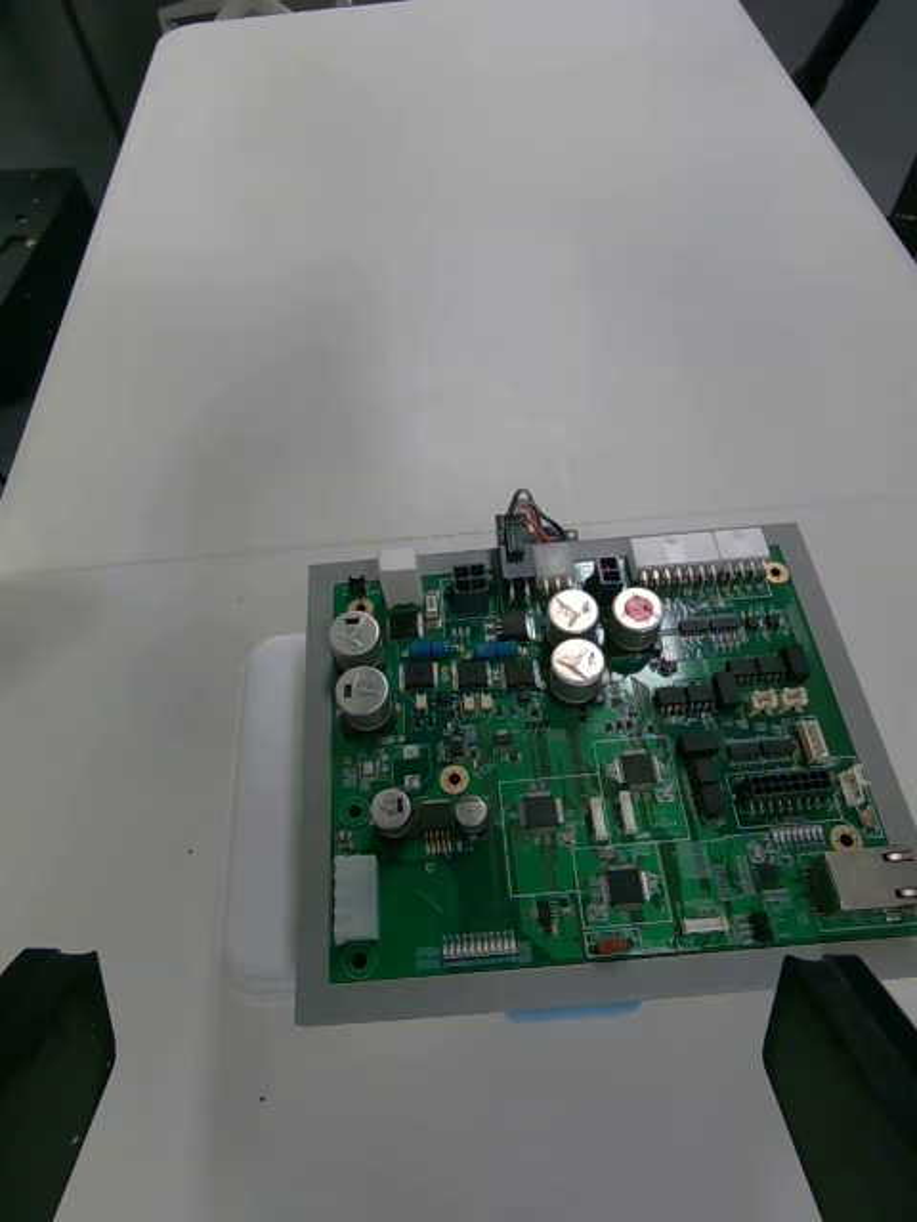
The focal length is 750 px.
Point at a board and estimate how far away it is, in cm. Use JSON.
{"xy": [612, 825], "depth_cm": 23.4}
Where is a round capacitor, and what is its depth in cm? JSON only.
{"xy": [574, 673], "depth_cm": 24.4}
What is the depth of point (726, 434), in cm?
51.7
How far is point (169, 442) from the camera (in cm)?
54.5
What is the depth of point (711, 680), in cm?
25.4
